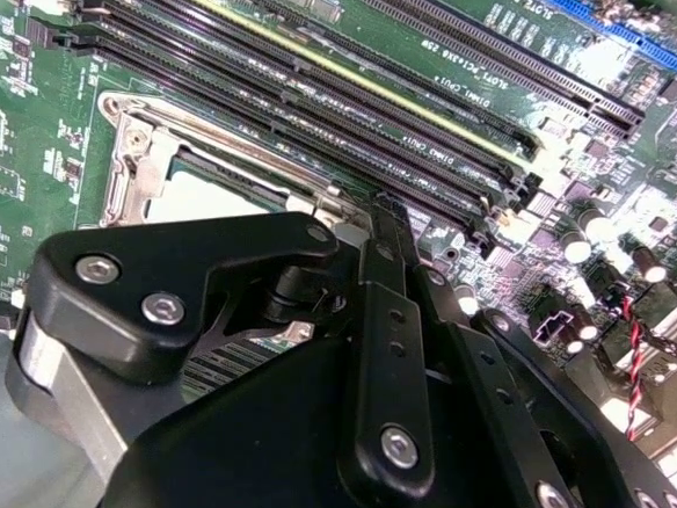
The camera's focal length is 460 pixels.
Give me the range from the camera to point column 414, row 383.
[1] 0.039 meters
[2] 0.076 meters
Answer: 2
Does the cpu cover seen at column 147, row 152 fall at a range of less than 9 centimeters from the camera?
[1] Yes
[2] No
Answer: 2
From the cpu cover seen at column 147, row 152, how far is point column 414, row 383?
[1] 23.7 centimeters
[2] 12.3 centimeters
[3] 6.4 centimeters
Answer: 2
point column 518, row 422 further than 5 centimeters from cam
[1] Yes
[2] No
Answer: 1
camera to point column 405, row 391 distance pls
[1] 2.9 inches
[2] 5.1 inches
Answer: 1
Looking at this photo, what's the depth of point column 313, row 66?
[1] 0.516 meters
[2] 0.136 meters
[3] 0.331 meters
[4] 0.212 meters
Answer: 2
